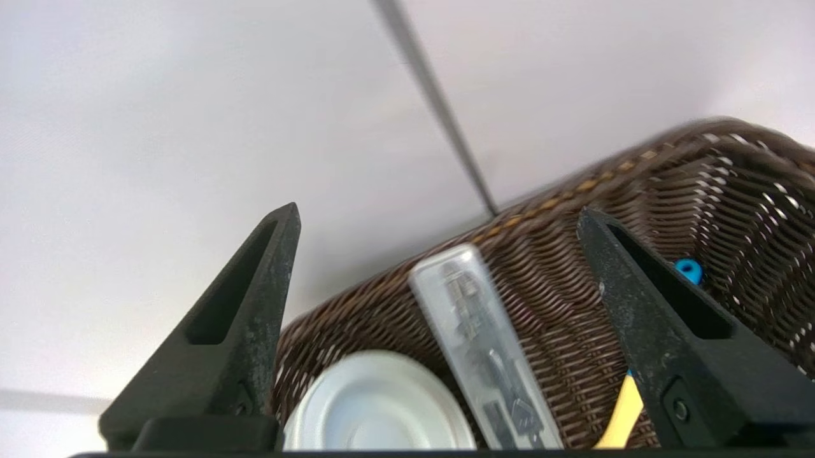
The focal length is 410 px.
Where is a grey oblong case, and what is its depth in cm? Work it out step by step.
Position in the image: (484, 349)
Endpoints: (452, 372), (518, 341)
Size in pixels = √((518 − 452)² + (372 − 341)²) = 73 px
Physical size ≈ 3.8 cm
Depth = focal length × physical size ÷ size in pixels = 410 × 3.8 ÷ 73 = 21.3 cm
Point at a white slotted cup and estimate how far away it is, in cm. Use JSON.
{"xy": [375, 408], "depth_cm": 23.9}
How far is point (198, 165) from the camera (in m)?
0.167
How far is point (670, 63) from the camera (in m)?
0.168
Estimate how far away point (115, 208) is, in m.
0.179
